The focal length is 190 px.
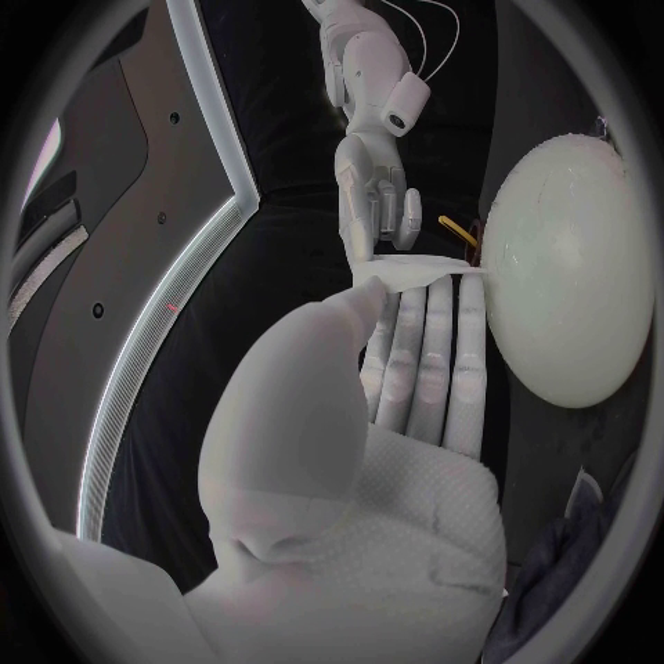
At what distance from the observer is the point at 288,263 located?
915 mm

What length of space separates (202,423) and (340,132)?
1293mm

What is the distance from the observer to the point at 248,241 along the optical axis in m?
1.108

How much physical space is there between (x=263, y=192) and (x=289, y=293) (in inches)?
35.16

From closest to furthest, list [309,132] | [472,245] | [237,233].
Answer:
[472,245] → [309,132] → [237,233]

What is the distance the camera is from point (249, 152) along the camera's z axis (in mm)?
999

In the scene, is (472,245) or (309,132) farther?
(309,132)

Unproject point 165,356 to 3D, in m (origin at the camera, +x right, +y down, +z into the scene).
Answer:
(-1.025, 0.116, 0.865)

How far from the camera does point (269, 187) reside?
117.9cm

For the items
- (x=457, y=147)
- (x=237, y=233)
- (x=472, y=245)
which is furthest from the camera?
(x=237, y=233)

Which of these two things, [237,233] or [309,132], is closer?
[309,132]

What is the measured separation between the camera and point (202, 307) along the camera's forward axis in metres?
0.947

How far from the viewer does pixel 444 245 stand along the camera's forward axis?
75.2 cm

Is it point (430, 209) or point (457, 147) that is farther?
point (430, 209)

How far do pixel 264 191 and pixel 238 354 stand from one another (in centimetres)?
104.8

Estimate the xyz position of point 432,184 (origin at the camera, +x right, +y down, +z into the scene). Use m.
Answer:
(0.497, -0.599, 0.760)

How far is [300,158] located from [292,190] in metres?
0.214

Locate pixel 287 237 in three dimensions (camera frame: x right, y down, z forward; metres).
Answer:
(-0.271, -0.442, 1.015)

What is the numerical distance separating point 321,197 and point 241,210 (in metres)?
0.616

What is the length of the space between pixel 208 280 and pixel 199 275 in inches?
3.84

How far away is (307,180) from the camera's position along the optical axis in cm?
104.3

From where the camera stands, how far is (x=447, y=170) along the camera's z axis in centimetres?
67.1

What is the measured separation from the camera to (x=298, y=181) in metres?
1.072
